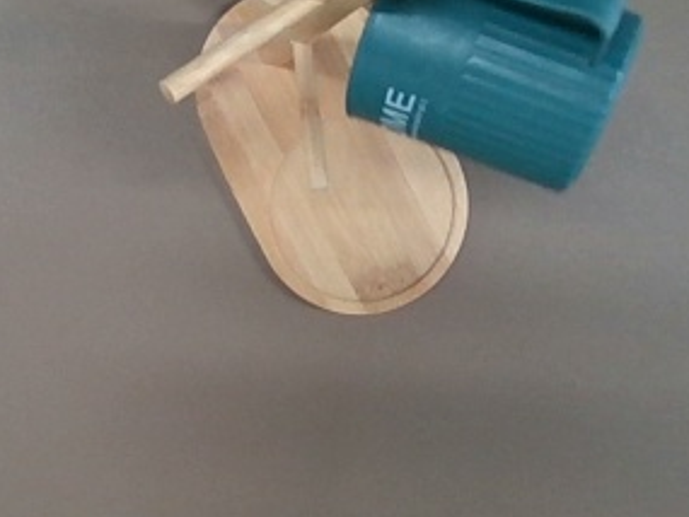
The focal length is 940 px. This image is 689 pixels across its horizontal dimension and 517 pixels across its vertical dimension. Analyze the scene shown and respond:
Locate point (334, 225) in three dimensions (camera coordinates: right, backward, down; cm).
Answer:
(-0.7, -60.3, -2.1)

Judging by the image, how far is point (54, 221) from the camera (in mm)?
575

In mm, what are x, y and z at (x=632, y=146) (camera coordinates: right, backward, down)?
(188, -651, -75)

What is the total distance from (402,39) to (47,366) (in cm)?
34.5

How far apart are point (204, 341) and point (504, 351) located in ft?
0.66

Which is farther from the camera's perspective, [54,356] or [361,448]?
[361,448]

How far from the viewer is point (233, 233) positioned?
60.0cm

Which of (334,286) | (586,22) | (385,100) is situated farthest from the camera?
(334,286)

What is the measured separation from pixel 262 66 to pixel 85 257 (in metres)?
0.16

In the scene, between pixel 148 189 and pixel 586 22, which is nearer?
pixel 586 22

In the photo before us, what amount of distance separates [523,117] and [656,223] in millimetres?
332

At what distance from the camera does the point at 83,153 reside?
57.5cm

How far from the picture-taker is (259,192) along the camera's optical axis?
59.1cm

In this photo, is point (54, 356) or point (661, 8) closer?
point (54, 356)

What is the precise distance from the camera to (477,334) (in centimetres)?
64.2

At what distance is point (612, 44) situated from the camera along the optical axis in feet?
1.18

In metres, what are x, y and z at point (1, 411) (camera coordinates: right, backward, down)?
(-0.220, -0.580, 0.099)

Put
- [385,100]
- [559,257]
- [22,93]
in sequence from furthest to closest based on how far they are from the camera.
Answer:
[559,257] → [22,93] → [385,100]

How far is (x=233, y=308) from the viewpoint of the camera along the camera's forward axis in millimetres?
605

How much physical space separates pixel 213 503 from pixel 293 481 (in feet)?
0.18

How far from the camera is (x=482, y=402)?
64.7 cm

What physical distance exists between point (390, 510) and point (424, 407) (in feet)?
0.24

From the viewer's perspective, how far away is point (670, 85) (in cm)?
65.3
